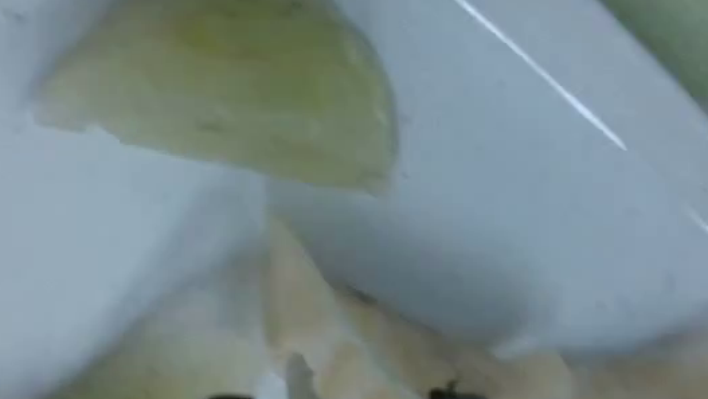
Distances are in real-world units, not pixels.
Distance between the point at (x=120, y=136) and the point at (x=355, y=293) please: About 47 mm.
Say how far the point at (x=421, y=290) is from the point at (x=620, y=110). About 47 mm.
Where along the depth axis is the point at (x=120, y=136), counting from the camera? About 188 mm.
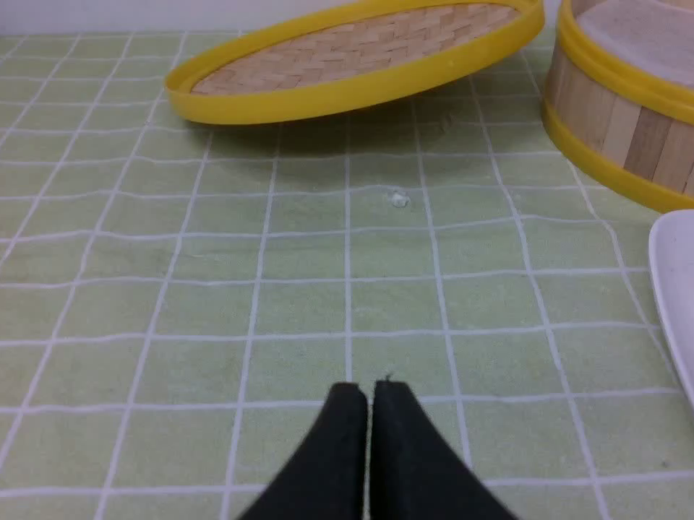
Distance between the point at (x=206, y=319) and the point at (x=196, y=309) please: About 9 mm.
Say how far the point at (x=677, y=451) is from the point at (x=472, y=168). About 216 mm.
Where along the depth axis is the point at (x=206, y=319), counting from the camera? About 326 mm.
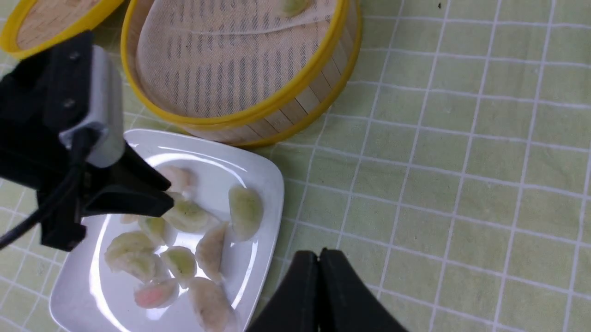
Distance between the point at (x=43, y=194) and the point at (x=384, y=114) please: About 302 mm.
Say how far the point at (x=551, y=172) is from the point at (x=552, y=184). About 11 mm.
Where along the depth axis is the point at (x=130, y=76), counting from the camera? About 452 mm.
